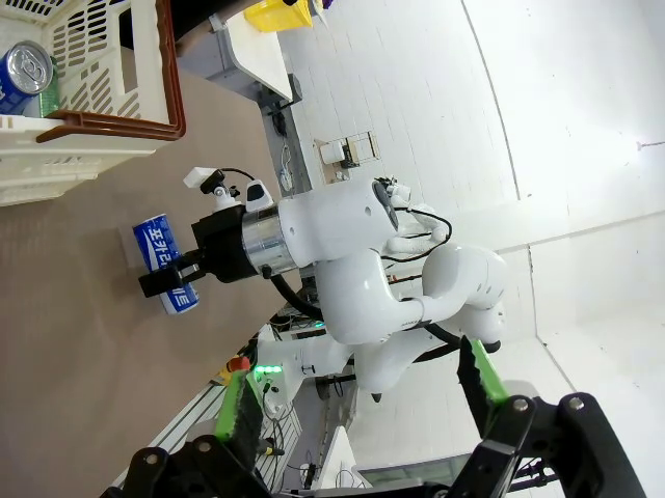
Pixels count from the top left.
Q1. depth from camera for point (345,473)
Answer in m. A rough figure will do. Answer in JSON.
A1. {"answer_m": 1.2}

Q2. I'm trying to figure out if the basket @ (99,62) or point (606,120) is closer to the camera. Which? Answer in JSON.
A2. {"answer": "basket @ (99,62)"}

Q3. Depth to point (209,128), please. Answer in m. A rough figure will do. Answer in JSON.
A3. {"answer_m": 0.8}

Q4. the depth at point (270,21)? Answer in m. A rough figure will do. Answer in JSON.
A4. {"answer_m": 1.2}

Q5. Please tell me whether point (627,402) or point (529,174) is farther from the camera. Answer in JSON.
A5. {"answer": "point (529,174)"}

